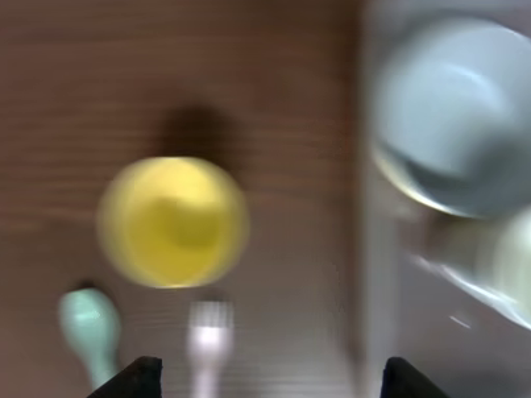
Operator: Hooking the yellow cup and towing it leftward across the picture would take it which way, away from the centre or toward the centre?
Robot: away from the centre
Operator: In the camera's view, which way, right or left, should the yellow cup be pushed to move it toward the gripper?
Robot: right
